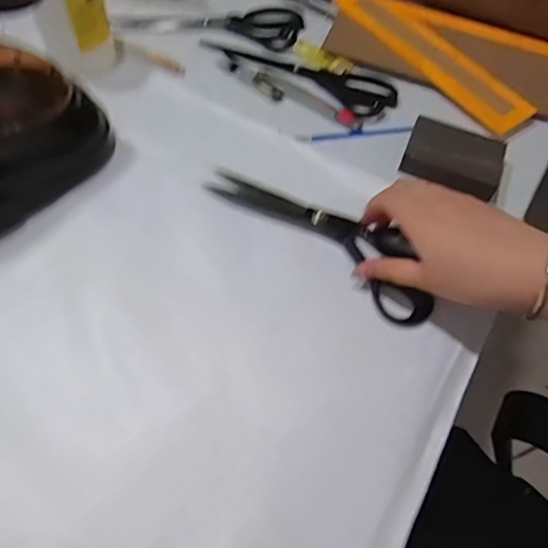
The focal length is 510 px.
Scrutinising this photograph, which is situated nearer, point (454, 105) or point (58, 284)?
point (58, 284)

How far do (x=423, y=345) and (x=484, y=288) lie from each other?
2.93 inches

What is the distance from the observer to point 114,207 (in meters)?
0.490

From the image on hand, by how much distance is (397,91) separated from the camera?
0.608 meters

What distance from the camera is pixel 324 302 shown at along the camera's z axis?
17.39 inches

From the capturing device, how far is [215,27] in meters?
0.643

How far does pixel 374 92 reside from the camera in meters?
0.604

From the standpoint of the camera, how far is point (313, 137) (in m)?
0.558

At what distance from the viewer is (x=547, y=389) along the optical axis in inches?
48.86

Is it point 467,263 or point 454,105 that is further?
point 454,105

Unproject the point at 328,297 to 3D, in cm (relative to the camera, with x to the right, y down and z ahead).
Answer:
(4.7, 2.0, 44.4)

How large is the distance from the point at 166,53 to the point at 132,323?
1.168 feet

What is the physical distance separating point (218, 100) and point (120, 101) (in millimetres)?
107

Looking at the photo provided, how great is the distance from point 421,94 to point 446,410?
1.239 feet

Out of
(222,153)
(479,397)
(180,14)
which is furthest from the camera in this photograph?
(479,397)

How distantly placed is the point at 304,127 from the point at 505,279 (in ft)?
0.931

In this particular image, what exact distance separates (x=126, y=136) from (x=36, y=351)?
24.4cm

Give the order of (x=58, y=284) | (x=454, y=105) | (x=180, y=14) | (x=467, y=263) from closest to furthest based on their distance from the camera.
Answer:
(x=467, y=263) → (x=58, y=284) → (x=454, y=105) → (x=180, y=14)

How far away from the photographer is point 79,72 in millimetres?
576

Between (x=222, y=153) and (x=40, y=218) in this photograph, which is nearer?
(x=40, y=218)

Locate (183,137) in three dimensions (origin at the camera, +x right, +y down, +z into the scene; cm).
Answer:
(-9.5, -14.4, 54.1)

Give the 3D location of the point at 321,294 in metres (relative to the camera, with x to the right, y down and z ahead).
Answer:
(0.041, 0.018, 0.445)

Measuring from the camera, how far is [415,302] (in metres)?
0.447
